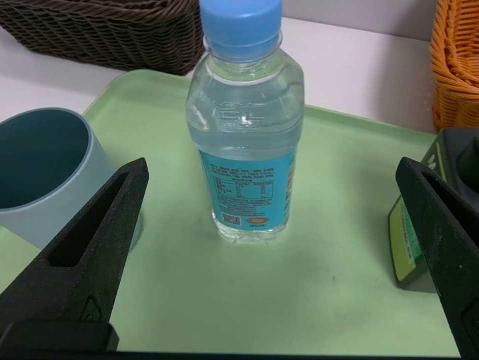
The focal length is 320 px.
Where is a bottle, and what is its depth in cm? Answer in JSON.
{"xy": [246, 96], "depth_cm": 14.3}
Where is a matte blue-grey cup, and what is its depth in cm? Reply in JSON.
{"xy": [35, 166], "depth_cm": 21.3}
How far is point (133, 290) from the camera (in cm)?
23.6
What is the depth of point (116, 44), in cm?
32.9
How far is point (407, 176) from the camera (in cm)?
11.2
